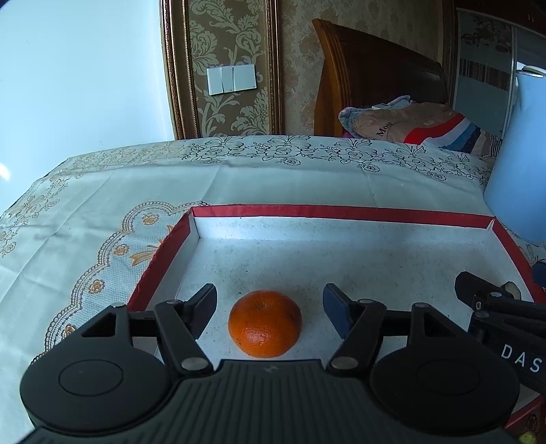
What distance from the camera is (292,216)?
220 millimetres

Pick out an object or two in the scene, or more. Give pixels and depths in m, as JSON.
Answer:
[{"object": "tray", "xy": [341, 213], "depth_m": 0.217}, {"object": "orange", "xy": [265, 323], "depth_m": 0.133}]

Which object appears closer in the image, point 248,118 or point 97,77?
point 97,77

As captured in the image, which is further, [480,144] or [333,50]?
[480,144]

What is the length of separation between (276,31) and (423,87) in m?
1.39

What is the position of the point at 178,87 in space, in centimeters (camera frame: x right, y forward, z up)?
(-26.8, 63.7, 40.9)

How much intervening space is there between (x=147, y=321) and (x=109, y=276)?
0.509 feet

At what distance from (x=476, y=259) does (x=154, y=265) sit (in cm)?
29.3

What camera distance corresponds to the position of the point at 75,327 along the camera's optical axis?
15.6cm

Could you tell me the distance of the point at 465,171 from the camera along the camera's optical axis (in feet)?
1.21

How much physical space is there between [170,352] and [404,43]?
6.695 feet

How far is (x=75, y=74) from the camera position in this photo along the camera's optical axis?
0.47m

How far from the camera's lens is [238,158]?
394 mm

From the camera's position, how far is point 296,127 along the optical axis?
3.472 feet

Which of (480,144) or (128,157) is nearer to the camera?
(128,157)

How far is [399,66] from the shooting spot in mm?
1188

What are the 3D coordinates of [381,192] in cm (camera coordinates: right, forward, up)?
(14.2, 30.4, 4.4)

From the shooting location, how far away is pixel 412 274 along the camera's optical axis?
0.19 metres
